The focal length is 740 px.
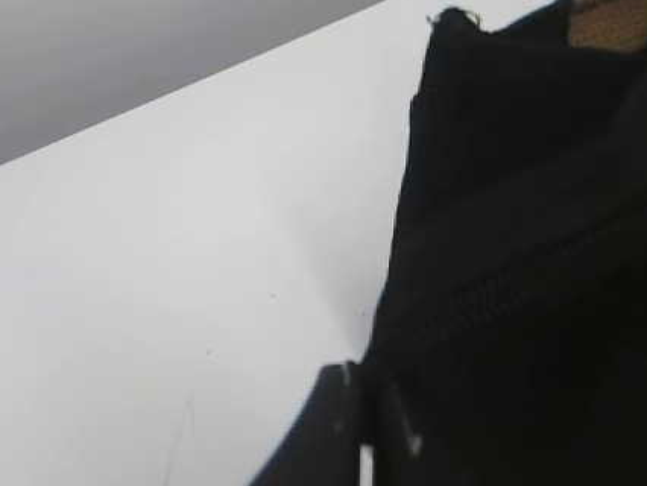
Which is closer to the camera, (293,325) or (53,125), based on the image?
(293,325)

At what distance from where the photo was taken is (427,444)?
9.2 centimetres

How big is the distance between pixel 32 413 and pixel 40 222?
12.1 centimetres

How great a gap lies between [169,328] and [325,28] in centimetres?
25.3

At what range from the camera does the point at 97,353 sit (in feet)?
1.170

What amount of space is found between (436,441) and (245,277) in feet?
0.940

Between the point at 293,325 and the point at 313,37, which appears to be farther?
the point at 313,37

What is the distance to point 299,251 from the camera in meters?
0.381

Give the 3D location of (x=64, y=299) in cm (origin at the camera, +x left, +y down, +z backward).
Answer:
(12.9, 2.8, -38.1)

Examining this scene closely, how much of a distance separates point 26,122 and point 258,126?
0.202 metres

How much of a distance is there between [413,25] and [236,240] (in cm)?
21.0

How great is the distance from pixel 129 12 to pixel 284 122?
6.55 inches

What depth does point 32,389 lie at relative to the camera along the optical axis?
1.149 feet

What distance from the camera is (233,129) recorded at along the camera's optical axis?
45.1cm

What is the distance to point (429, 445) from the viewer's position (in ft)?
0.300

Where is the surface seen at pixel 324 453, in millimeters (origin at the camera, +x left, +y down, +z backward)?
(0, 25, -90)

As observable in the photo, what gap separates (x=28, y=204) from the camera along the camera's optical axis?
17.05 inches

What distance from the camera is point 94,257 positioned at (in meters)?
0.396

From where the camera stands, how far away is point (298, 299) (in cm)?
36.1

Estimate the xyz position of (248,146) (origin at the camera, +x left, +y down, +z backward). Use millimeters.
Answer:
(44, -57, -439)
